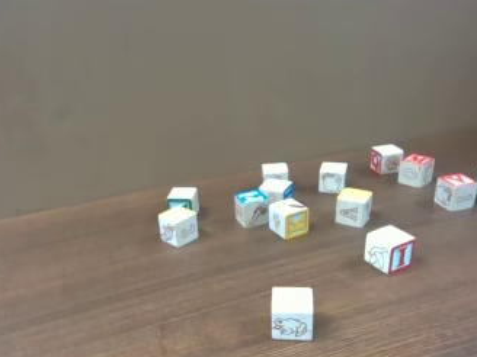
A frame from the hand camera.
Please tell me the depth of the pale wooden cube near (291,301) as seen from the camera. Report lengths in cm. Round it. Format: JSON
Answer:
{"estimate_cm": 36}
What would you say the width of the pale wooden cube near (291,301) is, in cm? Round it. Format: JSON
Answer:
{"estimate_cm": 3}
